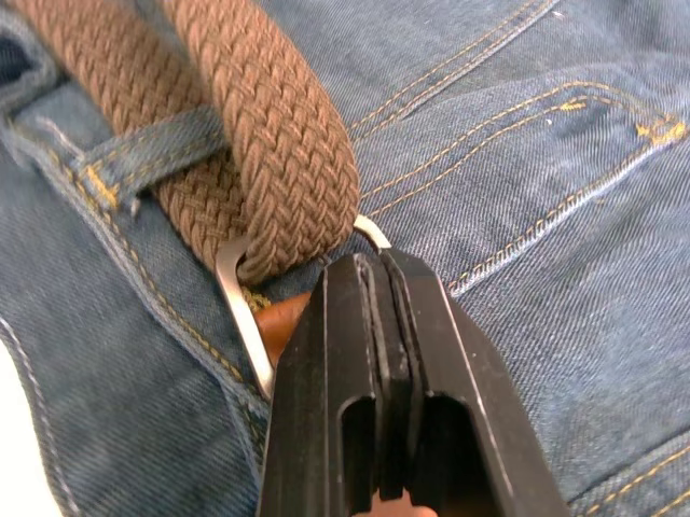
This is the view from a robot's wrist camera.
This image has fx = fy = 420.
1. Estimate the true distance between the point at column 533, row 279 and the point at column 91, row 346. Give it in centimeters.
11.1
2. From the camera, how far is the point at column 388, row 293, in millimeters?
75
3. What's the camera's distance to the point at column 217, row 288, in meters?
0.101
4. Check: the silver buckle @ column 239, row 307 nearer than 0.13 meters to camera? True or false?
true
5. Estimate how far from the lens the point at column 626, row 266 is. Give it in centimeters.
11.4
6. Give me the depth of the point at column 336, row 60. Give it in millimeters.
159
